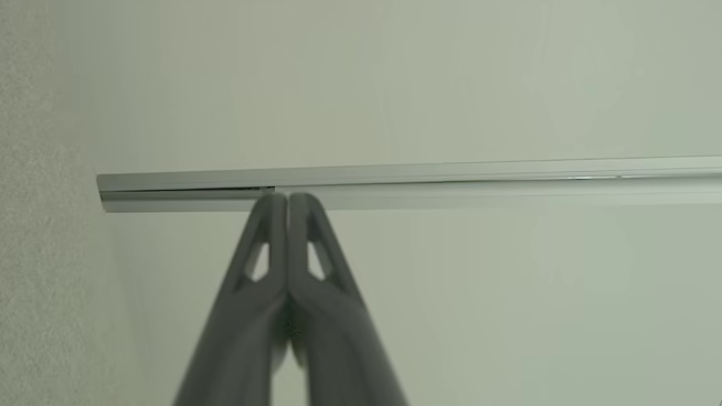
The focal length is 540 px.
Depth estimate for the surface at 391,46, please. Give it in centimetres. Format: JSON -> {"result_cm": 67}
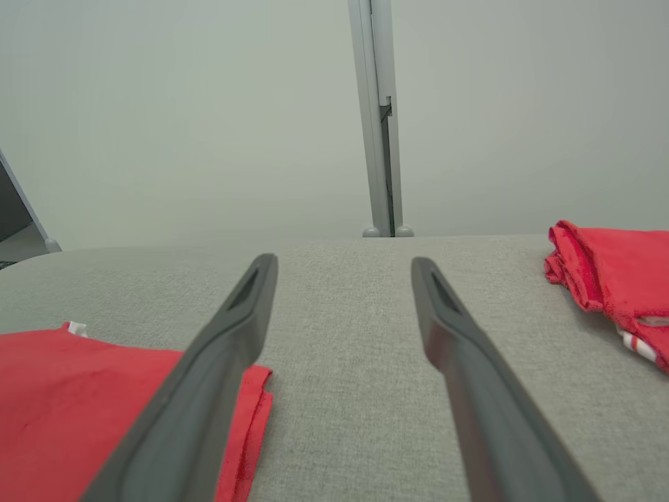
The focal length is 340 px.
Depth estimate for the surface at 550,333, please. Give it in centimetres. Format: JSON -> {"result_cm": 24}
